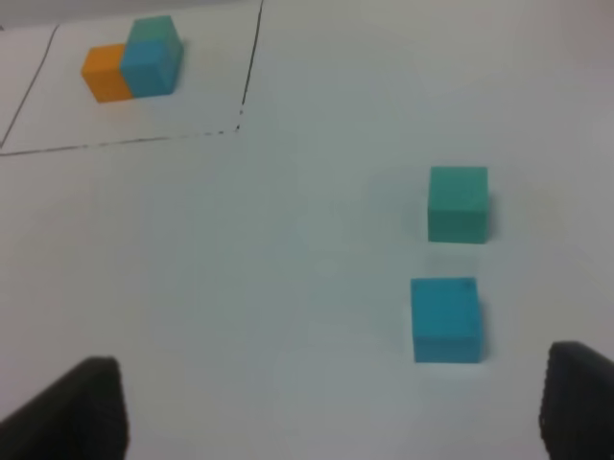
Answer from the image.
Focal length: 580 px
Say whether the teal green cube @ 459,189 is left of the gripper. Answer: No.
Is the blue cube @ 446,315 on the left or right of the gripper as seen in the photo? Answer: Right.
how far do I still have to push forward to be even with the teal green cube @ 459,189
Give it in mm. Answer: 279 mm.
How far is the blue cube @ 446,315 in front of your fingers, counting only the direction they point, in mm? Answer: 203 mm.
